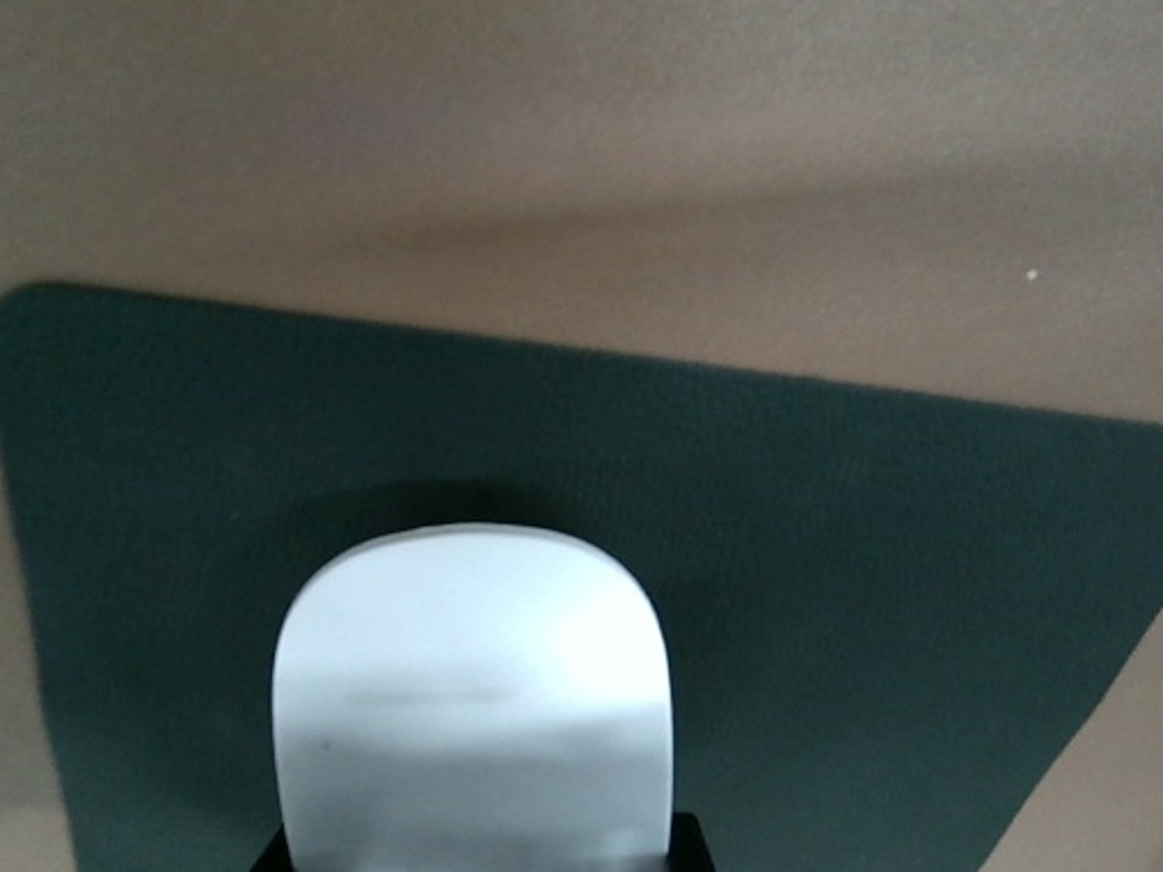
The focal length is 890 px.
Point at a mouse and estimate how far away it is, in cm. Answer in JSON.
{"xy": [472, 694], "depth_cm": 13.1}
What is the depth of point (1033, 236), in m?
0.13
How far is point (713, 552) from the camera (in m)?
0.15
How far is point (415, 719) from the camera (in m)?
0.13
